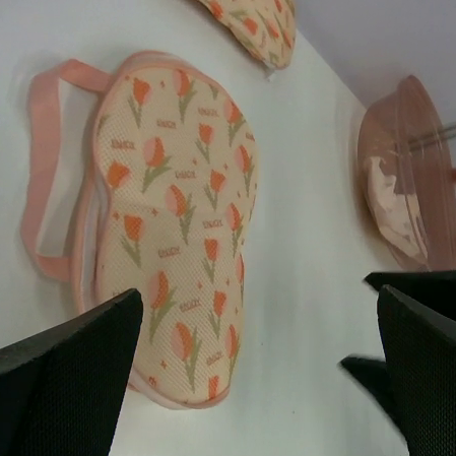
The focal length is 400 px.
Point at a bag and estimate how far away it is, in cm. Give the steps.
Pixel: (164, 215)
Edges: (23, 221), (246, 235)
Size in pixels = √((246 - 23)² + (235 - 221)²) = 223 px
Real size ≈ 19.4 cm
Depth = focal length · real size / size in pixels = 400 · 19.4 / 223 = 34.8 cm
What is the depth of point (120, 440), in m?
0.308
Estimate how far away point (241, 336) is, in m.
0.391
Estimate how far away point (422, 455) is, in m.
0.106
